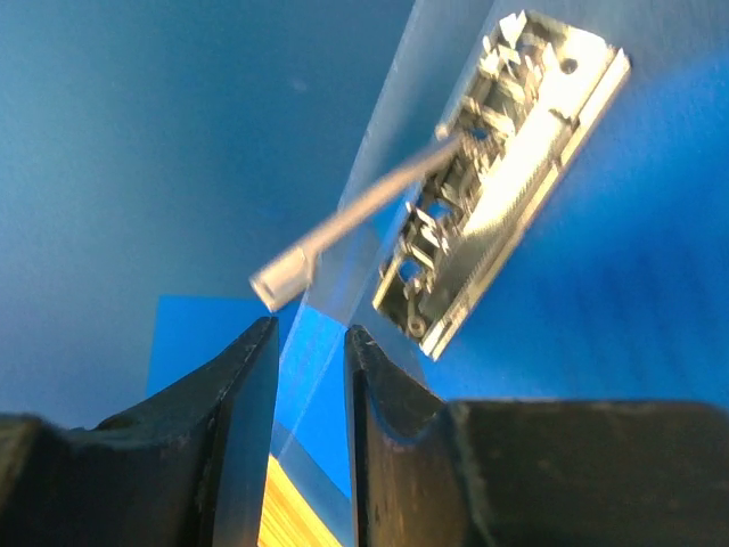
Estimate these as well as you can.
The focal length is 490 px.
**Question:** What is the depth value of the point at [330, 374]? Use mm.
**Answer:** 201

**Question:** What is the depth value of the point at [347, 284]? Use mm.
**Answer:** 182

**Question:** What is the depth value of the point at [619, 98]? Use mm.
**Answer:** 124

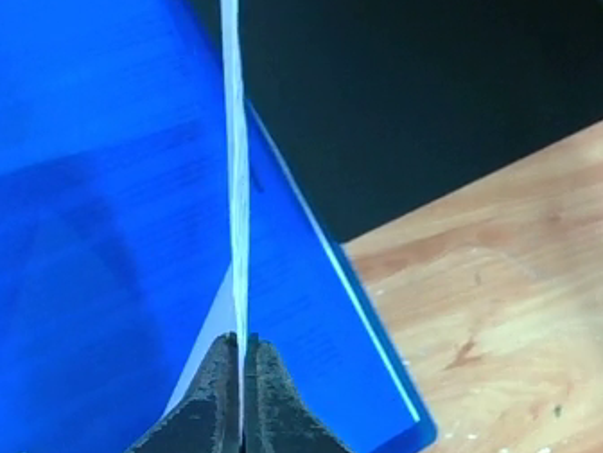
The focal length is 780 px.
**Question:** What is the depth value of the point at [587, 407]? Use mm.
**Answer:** 456

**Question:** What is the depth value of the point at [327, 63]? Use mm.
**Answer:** 453

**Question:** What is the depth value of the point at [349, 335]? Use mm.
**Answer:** 414

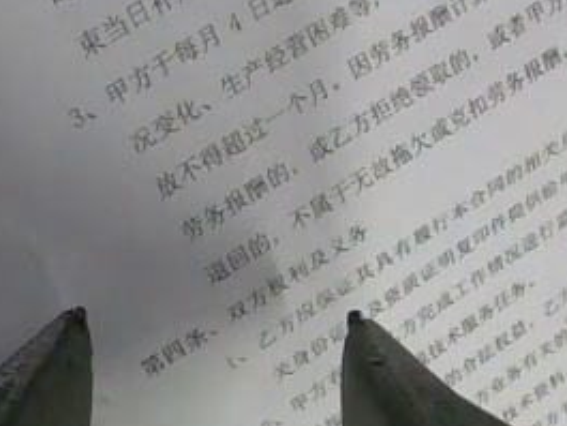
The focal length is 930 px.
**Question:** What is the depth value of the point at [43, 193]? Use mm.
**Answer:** 142

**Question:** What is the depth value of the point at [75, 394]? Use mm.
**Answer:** 125

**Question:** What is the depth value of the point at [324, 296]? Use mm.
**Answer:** 170

